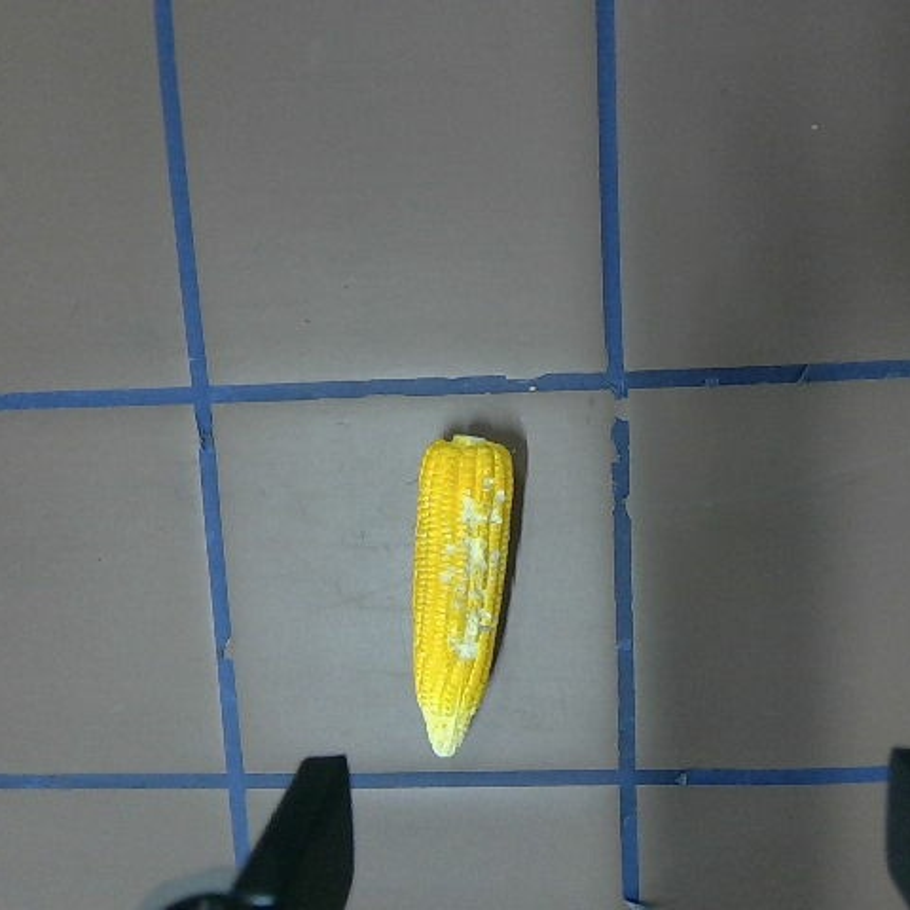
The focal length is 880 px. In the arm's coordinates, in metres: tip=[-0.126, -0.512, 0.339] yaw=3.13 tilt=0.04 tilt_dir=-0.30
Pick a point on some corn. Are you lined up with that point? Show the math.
Corn: at (465, 501)
Where the gripper would land: (595, 499)
Error right in the image ≈ -0.068 m
Error up in the image ≈ 0.006 m
Image right, in the arm's axes = (cos(yaw), sin(yaw)) = (cos(3.13), sin(3.13)) = (-1.000, 0.012)
Image up, in the arm's axes = (-sin(yaw), cos(yaw)) = (-0.012, -1.000)
Move = error right · image right + error up · image up = -0.068 · (-1.000, 0.012) + 0.006 · (-0.012, -1.000) = (0.068, -0.007) m
New position = tip + move = (-0.126, -0.512) + (0.068, -0.007) = (-0.058, -0.519) m
Length of the move = √(0.068² + (-0.007)²) = 0.068 m
Lined up (within 0.02 m)? 0.068 ≥ 0.02, so no
